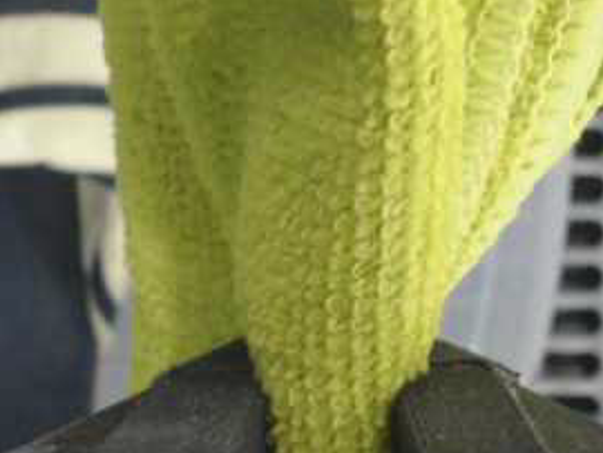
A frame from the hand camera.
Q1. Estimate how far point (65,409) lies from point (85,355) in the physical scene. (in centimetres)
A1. Around 1.3 centimetres

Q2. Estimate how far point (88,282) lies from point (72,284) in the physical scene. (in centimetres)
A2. Around 0.4 centimetres

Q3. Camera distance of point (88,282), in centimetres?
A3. Around 34.0 centimetres

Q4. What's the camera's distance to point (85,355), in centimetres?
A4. Around 33.8 centimetres

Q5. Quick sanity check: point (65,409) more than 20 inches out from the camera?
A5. Nope

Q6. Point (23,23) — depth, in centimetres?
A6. Around 29.9 centimetres

